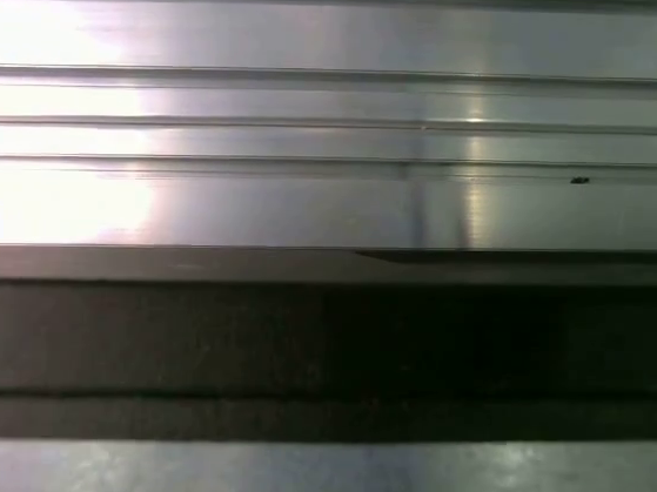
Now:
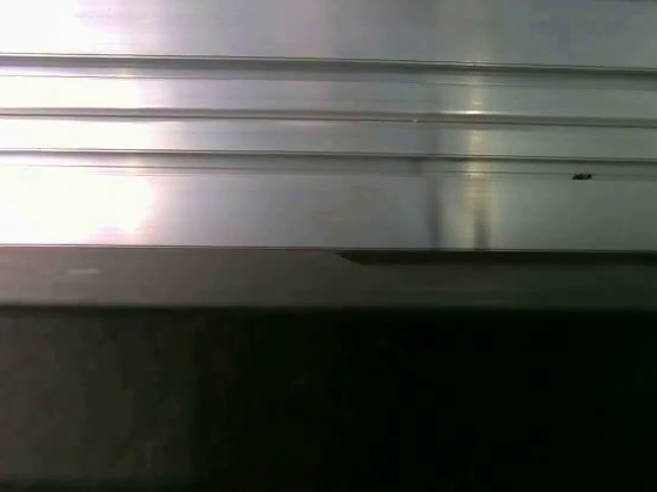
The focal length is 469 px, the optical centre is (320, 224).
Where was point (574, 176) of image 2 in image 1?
[571, 180]
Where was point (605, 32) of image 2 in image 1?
[602, 44]
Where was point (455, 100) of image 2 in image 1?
[455, 108]
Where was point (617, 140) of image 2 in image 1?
[613, 146]
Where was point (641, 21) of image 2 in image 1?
[635, 34]
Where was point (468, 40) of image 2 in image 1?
[473, 52]
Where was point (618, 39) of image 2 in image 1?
[614, 51]
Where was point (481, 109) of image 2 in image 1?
[480, 117]
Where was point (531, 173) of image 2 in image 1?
[532, 177]
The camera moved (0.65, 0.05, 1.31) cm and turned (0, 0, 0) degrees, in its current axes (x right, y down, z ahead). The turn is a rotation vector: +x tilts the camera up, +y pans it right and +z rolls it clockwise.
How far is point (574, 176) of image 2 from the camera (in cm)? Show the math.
In image 1: (571, 180)
Lens distortion: small
With the camera's turn undone = (571, 180) rotated by (0, 0, 0) degrees = (571, 180)
Disparity in y = 180 - 176 = 4 px, too small to triangulate
Estimated depth ~ 21.0 cm
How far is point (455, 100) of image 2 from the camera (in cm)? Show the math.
In image 1: (455, 108)
Lens distortion: small
With the camera's turn undone = (455, 108) rotated by (0, 0, 0) degrees = (455, 108)
Disparity in y = 108 - 100 = 8 px, too small to triangulate
Estimated depth ~ 20.6 cm
